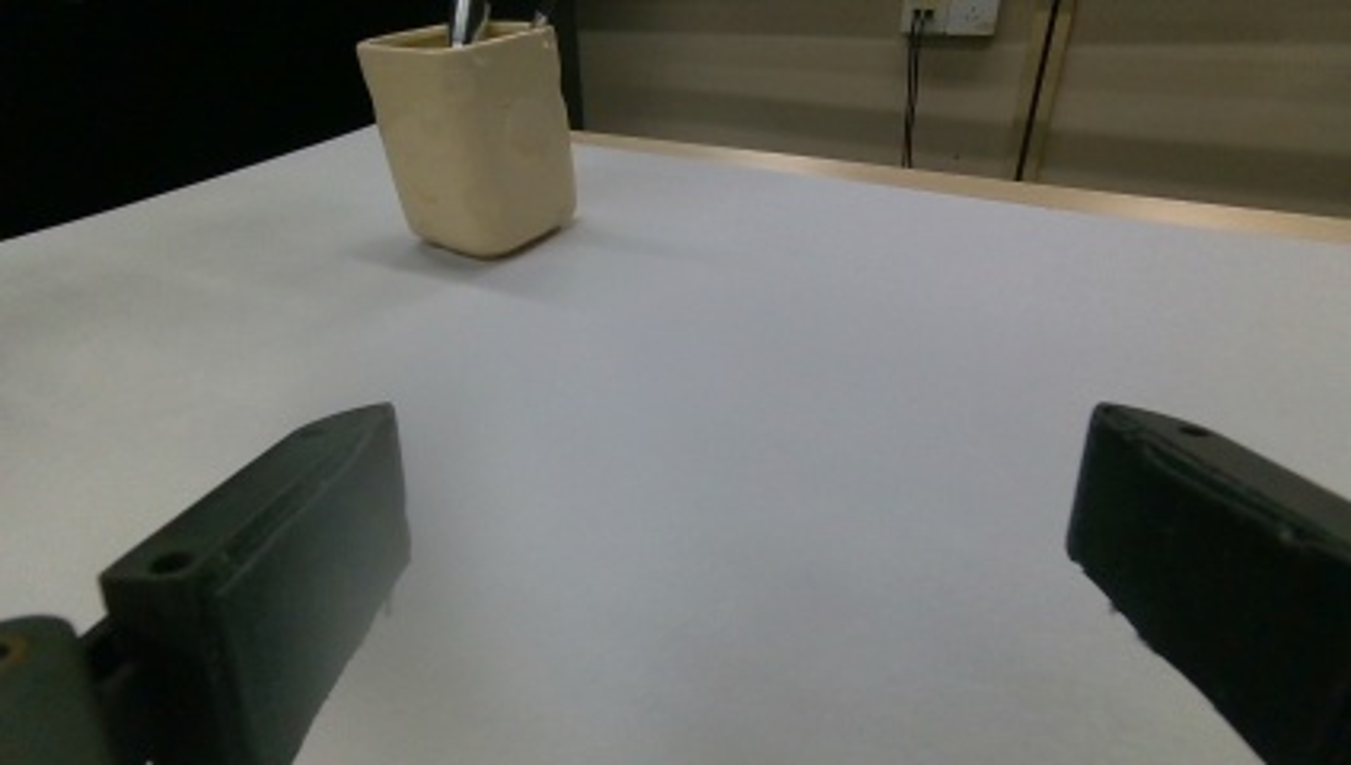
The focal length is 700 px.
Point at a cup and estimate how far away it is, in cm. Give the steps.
Position in the image: (466, 145)
Edges: (382, 148), (564, 112)
Apparent size = sqrt((564 - 382)**2 + (148 - 112)**2) = 186 px
Actual size ~ 9.8 cm
Distance = focal length * actual size / apparent size = 700 * 9.8 / 186 = 36.9 cm
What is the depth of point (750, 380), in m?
0.27
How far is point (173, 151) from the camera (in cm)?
76.6
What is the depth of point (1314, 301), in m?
0.29
